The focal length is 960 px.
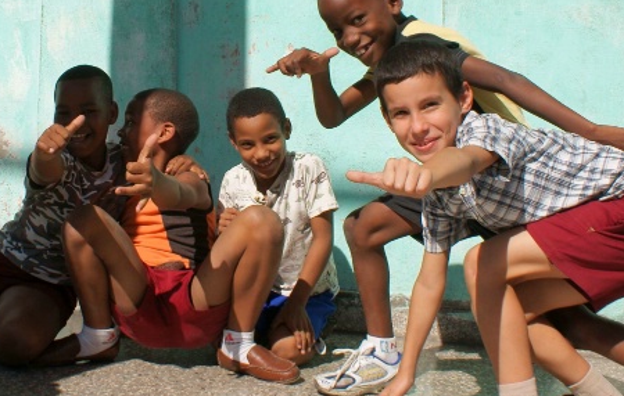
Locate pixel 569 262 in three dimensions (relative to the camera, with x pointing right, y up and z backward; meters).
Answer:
(0.61, -0.15, -2.31)

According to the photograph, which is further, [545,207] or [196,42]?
[196,42]

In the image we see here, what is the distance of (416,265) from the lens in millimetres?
3747

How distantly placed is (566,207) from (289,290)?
1264 mm

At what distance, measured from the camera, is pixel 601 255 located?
2319 millimetres

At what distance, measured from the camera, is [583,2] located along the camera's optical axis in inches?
138

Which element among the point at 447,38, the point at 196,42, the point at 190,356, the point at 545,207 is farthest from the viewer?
the point at 196,42

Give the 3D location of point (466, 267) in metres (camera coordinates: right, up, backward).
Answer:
(0.39, -0.18, -2.44)

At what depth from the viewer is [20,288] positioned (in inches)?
131

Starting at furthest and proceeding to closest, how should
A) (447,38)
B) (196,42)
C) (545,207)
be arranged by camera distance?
(196,42) → (447,38) → (545,207)

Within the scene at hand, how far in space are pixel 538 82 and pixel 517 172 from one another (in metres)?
1.33

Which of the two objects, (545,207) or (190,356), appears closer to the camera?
(545,207)

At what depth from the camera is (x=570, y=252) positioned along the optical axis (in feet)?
7.57

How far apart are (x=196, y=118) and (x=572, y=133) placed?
1.46 metres

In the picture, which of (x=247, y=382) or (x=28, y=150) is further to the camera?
(x=28, y=150)

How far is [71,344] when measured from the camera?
3179 millimetres

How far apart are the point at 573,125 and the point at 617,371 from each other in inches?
46.7

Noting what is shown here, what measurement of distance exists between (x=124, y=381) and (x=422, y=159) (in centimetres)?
129

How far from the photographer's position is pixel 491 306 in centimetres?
235

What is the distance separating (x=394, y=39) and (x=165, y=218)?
3.33ft

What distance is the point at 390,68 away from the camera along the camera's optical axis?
91.5 inches

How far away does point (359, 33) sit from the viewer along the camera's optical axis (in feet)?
9.56

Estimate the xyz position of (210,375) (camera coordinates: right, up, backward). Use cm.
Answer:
(-33, -58, -315)
